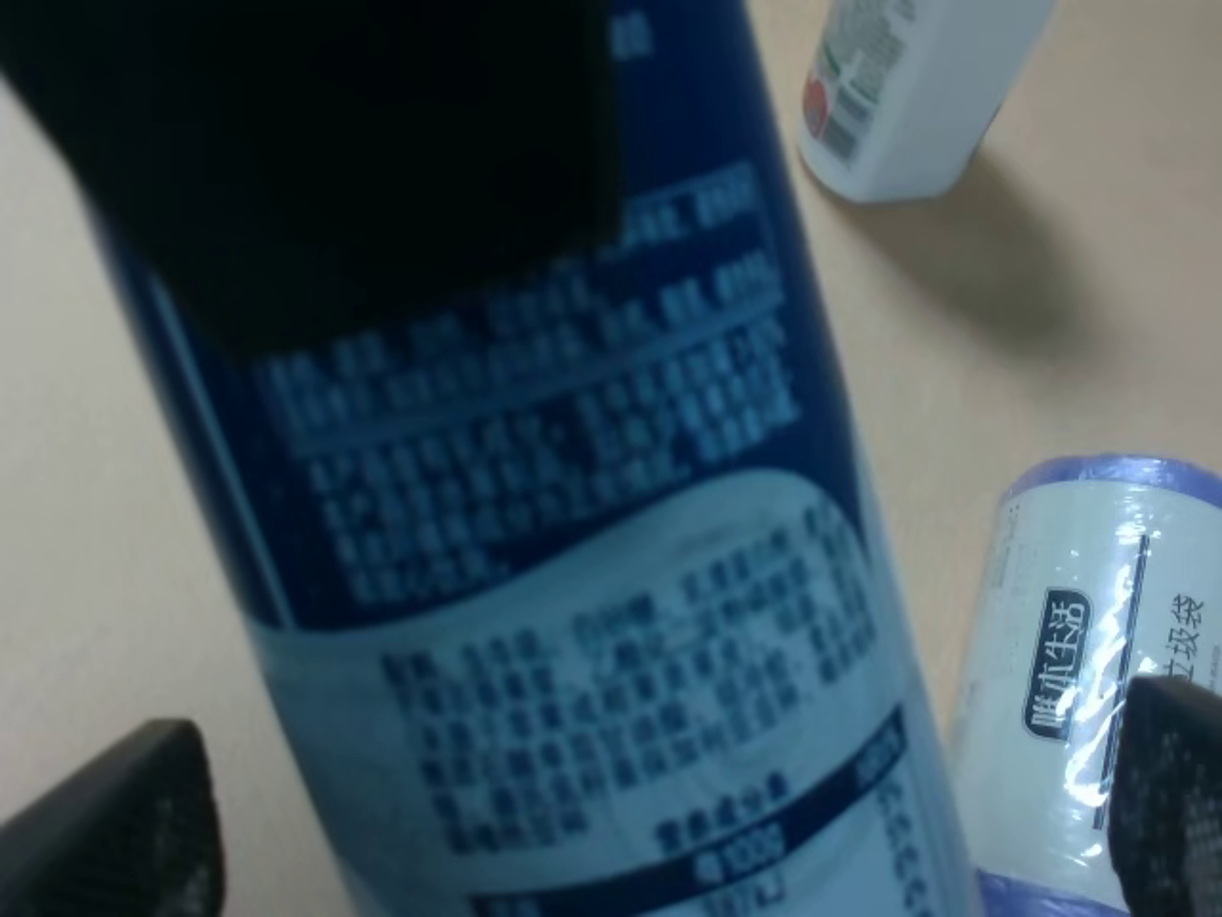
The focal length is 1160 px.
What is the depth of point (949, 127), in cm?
34.5
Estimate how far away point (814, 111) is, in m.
0.361
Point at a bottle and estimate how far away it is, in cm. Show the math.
Position in the image: (909, 77)
Edge pixels: (802, 101), (1003, 101)
Size in pixels = 1003 - 802 = 201 px
Actual size ~ 6.0 cm
Depth = focal length * actual size / size in pixels = 1160 * 6.0 / 201 = 34.6 cm
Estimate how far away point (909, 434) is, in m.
0.355
